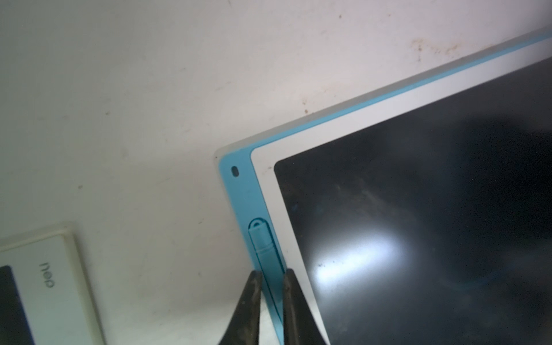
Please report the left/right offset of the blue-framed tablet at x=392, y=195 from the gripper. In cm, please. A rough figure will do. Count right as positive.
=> +6
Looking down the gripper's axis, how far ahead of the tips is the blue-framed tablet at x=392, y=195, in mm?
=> 17
